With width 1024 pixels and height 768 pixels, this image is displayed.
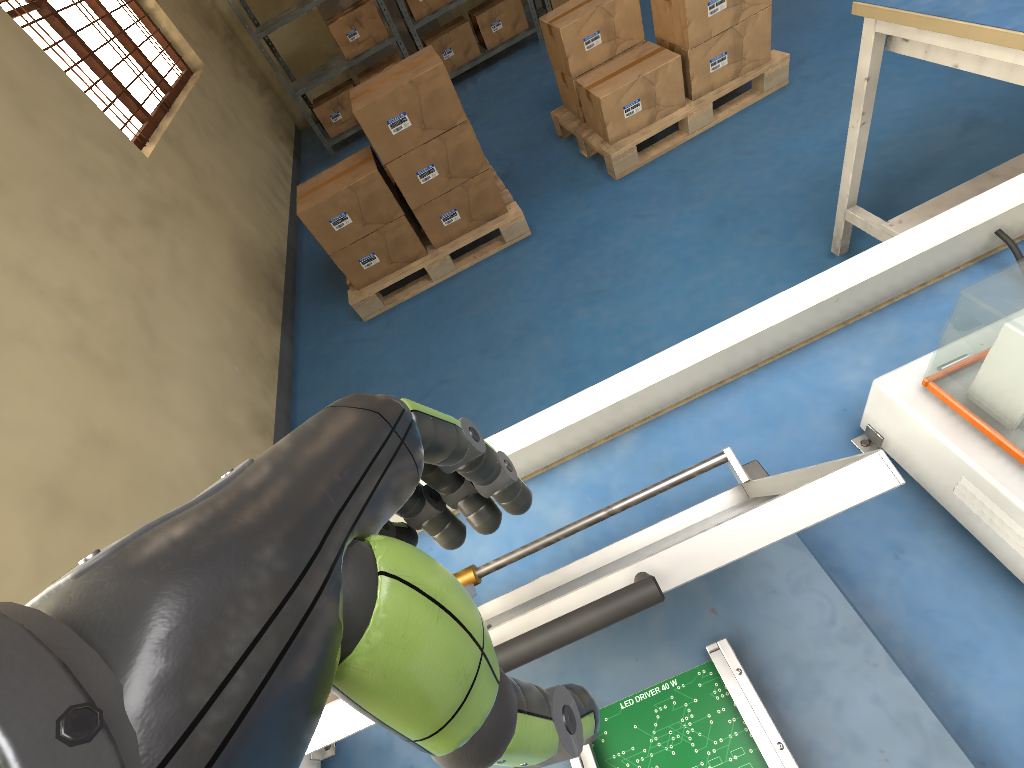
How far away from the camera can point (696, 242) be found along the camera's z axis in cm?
207.8

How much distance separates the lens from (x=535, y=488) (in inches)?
28.77

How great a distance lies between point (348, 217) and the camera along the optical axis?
228.8 centimetres

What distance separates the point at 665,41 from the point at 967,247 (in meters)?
2.36

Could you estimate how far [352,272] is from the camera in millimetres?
2486

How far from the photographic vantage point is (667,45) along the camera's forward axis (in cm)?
246.6

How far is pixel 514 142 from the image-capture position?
327.2 cm

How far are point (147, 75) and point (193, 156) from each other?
2.672 feet

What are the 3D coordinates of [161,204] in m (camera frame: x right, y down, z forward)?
(-1.567, -0.803, 2.201)

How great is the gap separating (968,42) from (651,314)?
1.08 metres

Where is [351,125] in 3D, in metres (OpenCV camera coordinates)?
(-1.414, -2.277, 4.335)

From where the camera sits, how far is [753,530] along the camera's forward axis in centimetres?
25.5

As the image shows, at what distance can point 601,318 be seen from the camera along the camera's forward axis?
6.608 feet

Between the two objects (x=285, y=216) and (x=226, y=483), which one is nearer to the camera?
(x=226, y=483)

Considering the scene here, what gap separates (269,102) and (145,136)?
8.377 ft

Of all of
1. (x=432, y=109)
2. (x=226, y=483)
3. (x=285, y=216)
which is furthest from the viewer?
(x=285, y=216)

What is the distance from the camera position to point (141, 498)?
1416mm

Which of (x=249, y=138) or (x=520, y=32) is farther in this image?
(x=520, y=32)

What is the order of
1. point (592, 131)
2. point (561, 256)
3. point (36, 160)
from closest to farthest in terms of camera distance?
point (36, 160) → point (561, 256) → point (592, 131)

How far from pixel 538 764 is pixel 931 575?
57.2 cm

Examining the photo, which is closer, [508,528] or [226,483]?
[226,483]

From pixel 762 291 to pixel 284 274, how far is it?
2.71 meters

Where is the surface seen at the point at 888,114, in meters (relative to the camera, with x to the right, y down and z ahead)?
(1.622, -1.161, 2.121)
